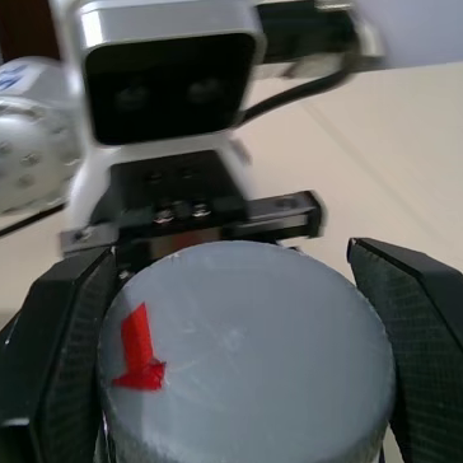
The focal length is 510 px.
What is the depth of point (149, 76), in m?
0.118
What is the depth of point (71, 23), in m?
0.110
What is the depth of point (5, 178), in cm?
22.2
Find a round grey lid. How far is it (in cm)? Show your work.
Pixel: (246, 368)
Endpoints: (99, 378), (393, 378)
Apparent span = 393 - 99 = 294 px
Physical span ≈ 4.3 cm
Depth = focal length · physical span / apparent span = 510 · 4.3 / 294 = 7.5 cm
